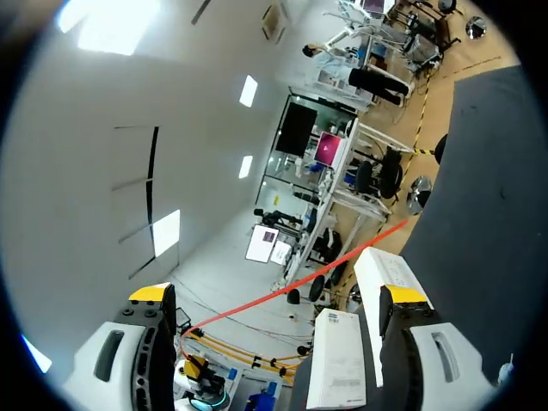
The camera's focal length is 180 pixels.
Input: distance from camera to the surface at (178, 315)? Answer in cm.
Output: about 145 cm
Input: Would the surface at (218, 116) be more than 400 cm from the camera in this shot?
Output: no
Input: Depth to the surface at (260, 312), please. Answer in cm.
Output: about 256 cm
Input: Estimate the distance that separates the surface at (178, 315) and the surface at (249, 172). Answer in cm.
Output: about 435 cm
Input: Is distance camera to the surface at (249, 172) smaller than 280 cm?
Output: no
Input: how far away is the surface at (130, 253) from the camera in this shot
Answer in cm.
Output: about 164 cm
